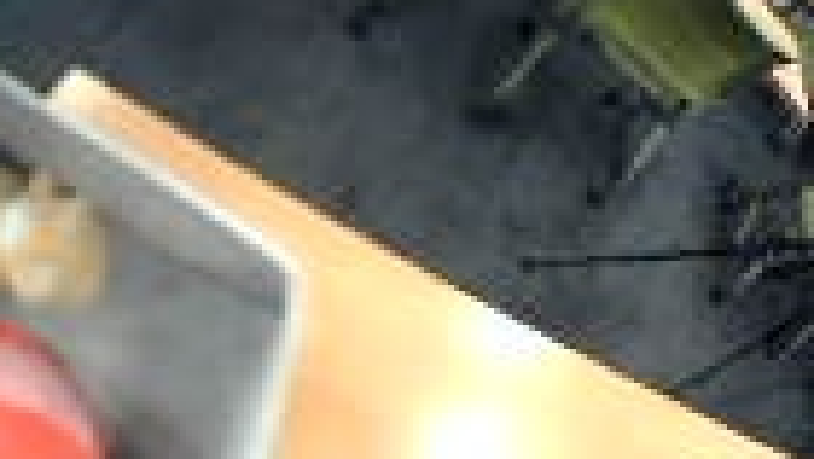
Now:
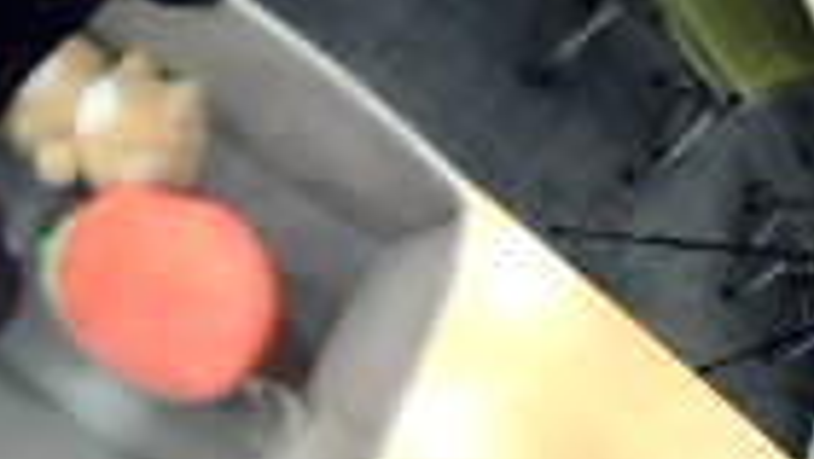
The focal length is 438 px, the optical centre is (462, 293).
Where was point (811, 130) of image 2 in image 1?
[776, 118]
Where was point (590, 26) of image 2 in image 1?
[527, 59]
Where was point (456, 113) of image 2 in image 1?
[410, 165]
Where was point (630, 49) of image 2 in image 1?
[577, 73]
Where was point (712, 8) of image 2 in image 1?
[641, 19]
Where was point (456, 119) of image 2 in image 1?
[410, 170]
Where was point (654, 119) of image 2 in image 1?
[611, 137]
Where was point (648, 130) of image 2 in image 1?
[608, 149]
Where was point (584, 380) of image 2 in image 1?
[526, 414]
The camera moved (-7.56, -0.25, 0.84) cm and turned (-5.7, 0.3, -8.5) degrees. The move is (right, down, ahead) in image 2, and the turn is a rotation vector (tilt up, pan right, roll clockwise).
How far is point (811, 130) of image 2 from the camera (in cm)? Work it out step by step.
In image 1: (776, 118)
Lens distortion: too large to triangulate
Estimated depth ≈ 249.6 cm
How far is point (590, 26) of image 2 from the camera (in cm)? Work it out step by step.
In image 1: (527, 59)
Lens distortion: too large to triangulate
Estimated depth ≈ 113.9 cm
